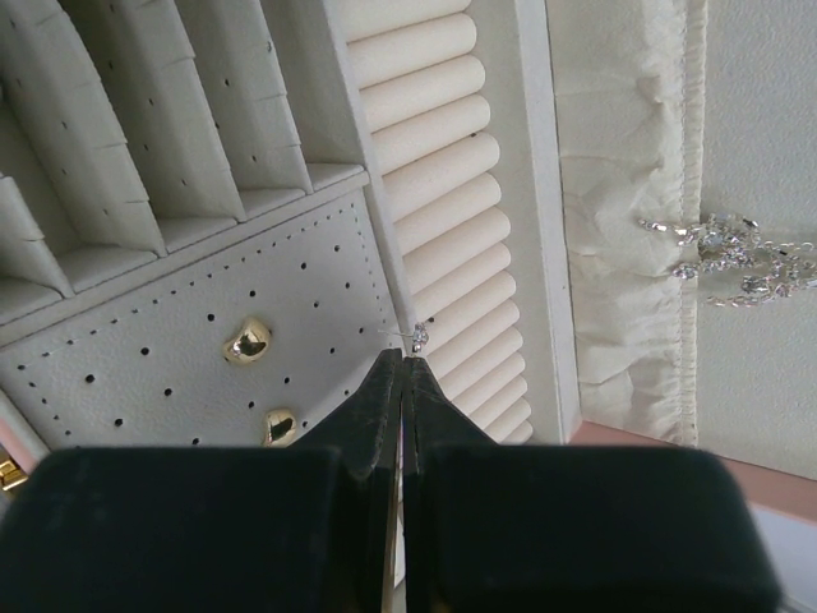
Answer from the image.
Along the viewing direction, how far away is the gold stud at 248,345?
roughly 12.7 centimetres
